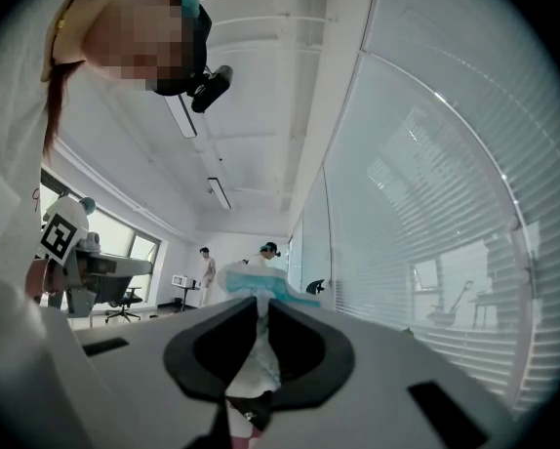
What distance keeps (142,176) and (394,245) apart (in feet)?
12.732

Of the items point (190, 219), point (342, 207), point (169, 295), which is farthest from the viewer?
point (190, 219)

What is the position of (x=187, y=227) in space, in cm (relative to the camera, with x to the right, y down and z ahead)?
(-288.6, 9.4, 410.2)

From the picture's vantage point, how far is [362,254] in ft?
2.558

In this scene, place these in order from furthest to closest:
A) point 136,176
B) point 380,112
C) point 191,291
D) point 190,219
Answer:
point 190,219 > point 191,291 > point 136,176 > point 380,112

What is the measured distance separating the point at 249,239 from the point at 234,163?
7.840 feet

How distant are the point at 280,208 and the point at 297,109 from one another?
3151 mm

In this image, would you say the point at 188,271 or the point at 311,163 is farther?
the point at 188,271

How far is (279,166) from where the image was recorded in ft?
10.236

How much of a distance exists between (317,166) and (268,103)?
4.258 feet

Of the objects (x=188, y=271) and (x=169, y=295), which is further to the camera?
(x=188, y=271)

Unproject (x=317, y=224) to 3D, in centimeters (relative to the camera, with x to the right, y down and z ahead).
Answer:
(42.9, 0.5, 166.0)

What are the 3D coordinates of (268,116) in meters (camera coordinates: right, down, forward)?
(-0.156, -1.778, 2.115)

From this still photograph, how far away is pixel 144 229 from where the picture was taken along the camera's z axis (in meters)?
2.571

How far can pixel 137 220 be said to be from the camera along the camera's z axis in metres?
2.352

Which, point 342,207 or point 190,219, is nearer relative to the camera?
point 342,207

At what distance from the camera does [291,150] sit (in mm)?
2834

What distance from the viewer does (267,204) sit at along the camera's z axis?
467.3 centimetres

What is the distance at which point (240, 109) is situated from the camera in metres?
1.973

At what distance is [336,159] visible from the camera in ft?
4.021

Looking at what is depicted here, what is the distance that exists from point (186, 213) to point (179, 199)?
0.561m

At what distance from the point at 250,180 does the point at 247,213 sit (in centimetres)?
155.2

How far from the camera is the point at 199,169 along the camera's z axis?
3.033 meters
